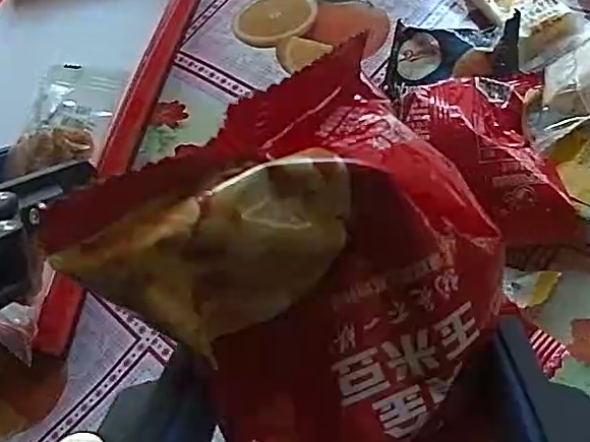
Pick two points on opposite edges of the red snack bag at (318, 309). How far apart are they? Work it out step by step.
Physical size ≈ 5.4 cm
Opposite edges: (208, 385), (478, 200)
Size in pixels = sqrt((478 - 208)^2 + (385 - 200)^2) = 327 px
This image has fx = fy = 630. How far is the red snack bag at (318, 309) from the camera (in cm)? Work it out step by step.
Depth = focal length * physical size / size in pixels = 630 * 5.4 / 327 = 10.4 cm
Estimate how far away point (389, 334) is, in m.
0.095
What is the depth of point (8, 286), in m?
0.132
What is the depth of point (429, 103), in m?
0.223
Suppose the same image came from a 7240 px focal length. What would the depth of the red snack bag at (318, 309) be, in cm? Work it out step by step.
Depth = focal length * physical size / size in pixels = 7240 * 5.4 / 327 = 119.6 cm
